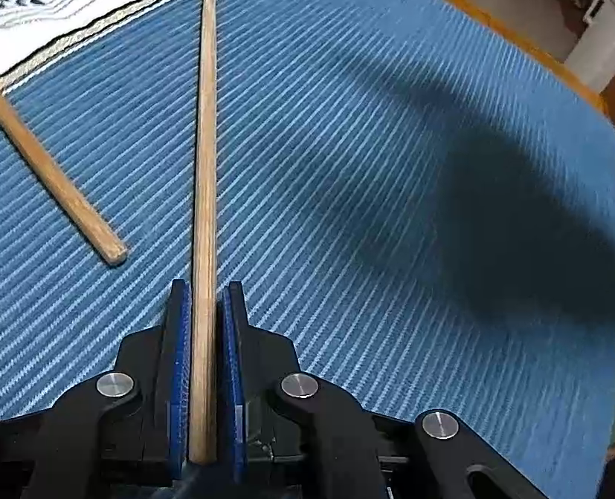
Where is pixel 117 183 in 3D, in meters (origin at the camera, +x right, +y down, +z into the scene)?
(-0.061, -0.021, 0.138)

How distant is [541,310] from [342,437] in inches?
5.53

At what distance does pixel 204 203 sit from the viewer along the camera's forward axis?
0.468 ft

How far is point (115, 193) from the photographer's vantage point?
136mm

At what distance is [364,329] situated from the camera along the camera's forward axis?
144mm

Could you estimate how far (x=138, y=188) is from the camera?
140mm

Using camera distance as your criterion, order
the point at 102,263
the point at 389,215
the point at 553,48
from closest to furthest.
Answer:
the point at 102,263 < the point at 389,215 < the point at 553,48

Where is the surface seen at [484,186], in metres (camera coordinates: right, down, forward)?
(0.083, -0.026, 0.200)

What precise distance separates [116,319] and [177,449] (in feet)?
0.202

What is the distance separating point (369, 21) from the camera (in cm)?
24.2

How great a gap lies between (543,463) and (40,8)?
11.38 inches

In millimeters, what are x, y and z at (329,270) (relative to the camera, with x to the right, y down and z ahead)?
(7, 7, 150)

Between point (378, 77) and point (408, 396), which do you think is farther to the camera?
point (378, 77)

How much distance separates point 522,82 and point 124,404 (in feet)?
0.985

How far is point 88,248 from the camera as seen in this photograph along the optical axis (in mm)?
125

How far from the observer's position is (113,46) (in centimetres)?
16.8

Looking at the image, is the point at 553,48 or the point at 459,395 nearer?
the point at 459,395

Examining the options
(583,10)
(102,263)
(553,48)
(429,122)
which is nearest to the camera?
(102,263)

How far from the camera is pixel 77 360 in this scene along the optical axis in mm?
109

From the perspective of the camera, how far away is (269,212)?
15.4 centimetres

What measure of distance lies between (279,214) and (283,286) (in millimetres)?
26

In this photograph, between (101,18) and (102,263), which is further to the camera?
(101,18)

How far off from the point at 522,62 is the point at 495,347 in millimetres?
228
